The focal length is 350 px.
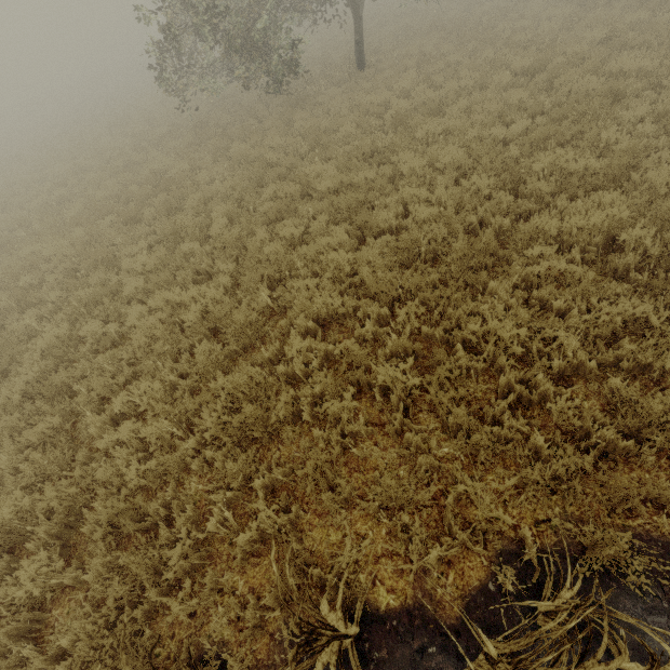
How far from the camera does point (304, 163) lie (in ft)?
31.5

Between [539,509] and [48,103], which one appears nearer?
[539,509]

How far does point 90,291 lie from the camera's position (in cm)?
757

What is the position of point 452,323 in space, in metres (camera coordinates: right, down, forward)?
(1.65, -0.16, 4.86)

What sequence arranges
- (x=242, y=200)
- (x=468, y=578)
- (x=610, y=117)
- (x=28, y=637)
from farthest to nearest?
(x=242, y=200) → (x=610, y=117) → (x=28, y=637) → (x=468, y=578)

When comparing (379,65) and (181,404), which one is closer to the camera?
(181,404)

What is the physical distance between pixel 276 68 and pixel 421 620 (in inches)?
624

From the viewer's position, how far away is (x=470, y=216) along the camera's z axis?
6.23 m

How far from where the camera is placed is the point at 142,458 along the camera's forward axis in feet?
15.7

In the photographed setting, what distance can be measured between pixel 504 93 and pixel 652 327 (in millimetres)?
8692

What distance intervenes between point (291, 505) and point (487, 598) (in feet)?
6.86

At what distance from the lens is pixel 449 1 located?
21.3 meters

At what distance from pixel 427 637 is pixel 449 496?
114cm

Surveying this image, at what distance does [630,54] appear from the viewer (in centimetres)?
847

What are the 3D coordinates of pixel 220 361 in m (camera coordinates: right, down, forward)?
(-1.80, 0.42, 5.47)

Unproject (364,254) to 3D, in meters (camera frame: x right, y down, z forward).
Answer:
(0.53, -1.43, 6.16)

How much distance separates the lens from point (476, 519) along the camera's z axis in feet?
10.8

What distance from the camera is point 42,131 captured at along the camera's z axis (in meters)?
30.0

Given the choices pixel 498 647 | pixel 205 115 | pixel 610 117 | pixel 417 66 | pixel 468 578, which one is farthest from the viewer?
pixel 205 115

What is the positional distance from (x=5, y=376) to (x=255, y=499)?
21.7 feet

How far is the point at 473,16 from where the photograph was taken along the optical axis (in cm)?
1619

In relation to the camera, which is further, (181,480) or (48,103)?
(48,103)

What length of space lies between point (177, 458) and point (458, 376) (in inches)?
150
